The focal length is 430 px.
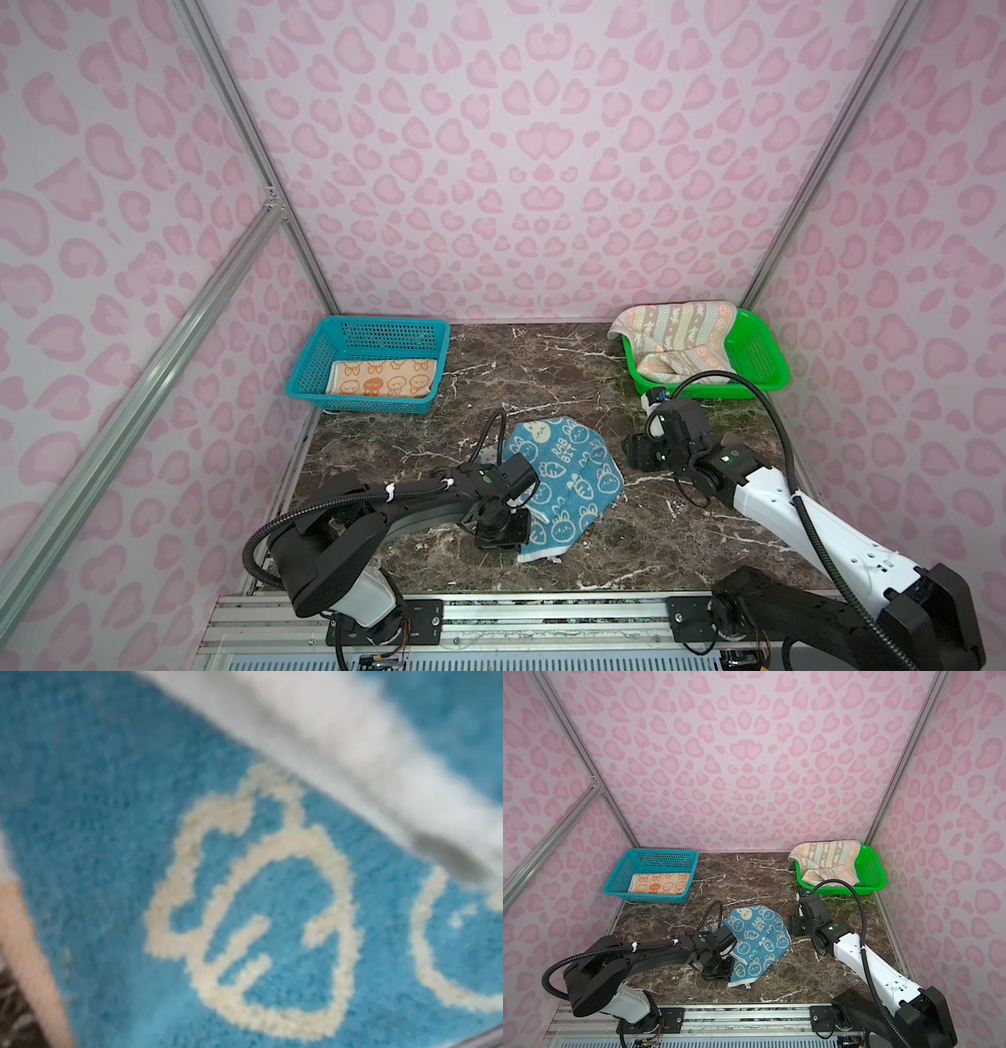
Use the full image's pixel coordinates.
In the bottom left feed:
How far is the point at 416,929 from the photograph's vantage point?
0.11m

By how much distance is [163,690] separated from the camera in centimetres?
4.9

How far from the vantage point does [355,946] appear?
10.1 cm

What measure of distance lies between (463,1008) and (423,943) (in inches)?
1.26

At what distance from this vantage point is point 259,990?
9.4 cm

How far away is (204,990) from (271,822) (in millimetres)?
35

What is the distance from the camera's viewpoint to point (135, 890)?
2.47 inches

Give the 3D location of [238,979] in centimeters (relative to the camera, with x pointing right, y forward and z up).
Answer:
(-0.3, 8.9, -2.2)

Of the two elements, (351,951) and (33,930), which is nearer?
(33,930)

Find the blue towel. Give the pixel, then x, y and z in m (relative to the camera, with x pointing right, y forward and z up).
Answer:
[223, 863], at (-0.005, 0.070, -0.001)

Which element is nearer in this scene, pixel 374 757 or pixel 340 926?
pixel 374 757

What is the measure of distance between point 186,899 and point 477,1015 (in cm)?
9.9

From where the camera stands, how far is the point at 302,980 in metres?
0.10

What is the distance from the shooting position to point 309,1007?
107 millimetres

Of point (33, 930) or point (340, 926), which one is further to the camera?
point (340, 926)

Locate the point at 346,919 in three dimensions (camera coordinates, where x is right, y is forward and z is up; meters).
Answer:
(0.016, 0.094, -0.011)

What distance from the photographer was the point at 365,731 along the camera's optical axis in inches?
2.43
